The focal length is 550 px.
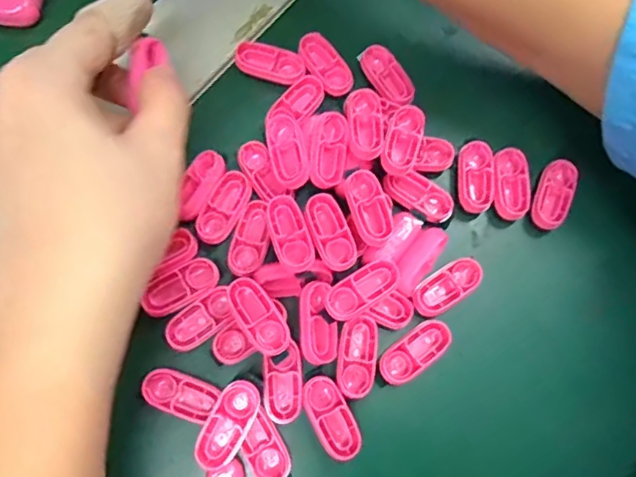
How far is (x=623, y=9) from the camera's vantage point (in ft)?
0.690

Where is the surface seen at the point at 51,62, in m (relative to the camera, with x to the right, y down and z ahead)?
(-0.087, -0.057, 0.179)

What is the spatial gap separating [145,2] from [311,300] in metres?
0.137

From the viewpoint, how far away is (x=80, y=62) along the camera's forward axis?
18.5 cm

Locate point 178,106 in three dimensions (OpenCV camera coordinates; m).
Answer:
(-0.053, -0.050, 0.207)

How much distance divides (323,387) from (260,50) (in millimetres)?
160

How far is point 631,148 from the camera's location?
9.20 inches

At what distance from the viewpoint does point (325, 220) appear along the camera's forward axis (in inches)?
9.35

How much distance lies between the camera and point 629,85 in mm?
218

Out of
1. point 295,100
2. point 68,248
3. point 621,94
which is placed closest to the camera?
point 68,248

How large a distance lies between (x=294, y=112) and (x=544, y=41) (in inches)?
4.38

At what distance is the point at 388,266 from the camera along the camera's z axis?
232 millimetres

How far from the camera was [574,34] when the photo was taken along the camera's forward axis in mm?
220

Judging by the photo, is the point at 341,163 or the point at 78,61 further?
the point at 341,163

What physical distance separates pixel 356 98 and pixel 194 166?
0.080 metres

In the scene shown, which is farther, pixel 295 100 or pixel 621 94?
pixel 295 100

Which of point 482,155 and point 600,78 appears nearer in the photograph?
point 600,78

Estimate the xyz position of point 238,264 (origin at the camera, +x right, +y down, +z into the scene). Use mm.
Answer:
(-35, 11, 239)

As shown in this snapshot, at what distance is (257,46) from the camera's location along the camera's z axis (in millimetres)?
268

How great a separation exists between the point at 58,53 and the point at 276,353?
0.438 ft

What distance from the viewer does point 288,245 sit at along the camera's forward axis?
0.229 m

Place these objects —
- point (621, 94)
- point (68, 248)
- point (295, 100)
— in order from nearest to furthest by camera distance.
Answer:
point (68, 248)
point (621, 94)
point (295, 100)
